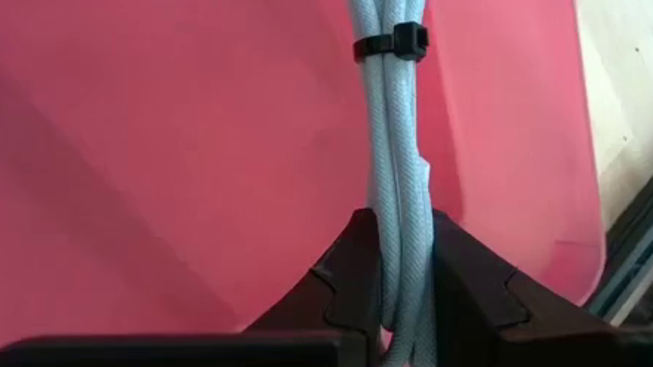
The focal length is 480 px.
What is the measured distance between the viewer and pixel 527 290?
6.8cm

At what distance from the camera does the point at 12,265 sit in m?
0.160

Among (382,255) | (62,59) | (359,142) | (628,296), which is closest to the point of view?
(382,255)

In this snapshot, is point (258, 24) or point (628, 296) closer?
point (258, 24)

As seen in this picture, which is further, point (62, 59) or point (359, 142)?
point (359, 142)

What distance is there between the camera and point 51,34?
0.157 m

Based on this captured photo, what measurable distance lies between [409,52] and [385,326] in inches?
1.95

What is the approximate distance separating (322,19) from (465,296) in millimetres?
145

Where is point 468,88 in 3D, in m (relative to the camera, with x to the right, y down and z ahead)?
(0.066, -0.044, 0.216)

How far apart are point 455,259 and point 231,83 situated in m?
0.125

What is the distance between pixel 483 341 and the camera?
63 mm

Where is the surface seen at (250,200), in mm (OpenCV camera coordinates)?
(-28, 6, 185)

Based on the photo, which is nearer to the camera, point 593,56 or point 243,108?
point 243,108

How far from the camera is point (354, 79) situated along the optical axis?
0.642 feet

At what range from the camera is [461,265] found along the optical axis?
0.253 feet

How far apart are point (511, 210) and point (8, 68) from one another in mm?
210

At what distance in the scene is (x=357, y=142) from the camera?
20.0 cm

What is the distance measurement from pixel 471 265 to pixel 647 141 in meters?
0.249

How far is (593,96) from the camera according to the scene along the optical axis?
245 mm

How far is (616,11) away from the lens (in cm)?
24.2

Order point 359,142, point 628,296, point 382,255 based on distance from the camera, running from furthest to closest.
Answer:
point 628,296 → point 359,142 → point 382,255

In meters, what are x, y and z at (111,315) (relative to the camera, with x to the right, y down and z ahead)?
(-0.073, 0.045, 0.172)

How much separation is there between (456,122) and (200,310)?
0.134 metres
